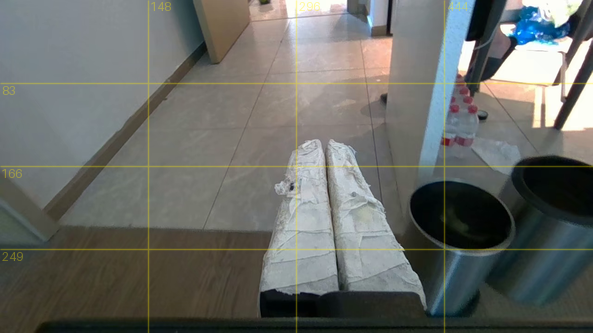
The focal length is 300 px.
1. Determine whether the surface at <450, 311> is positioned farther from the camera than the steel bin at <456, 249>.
yep
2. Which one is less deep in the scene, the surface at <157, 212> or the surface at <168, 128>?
the surface at <157, 212>
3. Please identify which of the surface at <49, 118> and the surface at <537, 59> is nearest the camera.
the surface at <49, 118>
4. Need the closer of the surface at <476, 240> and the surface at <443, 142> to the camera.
the surface at <476, 240>
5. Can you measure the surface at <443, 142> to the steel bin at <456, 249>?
669mm
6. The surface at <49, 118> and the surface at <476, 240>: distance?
1453mm
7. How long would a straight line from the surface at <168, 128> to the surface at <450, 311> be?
1437mm
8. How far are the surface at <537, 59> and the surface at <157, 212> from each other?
2129mm
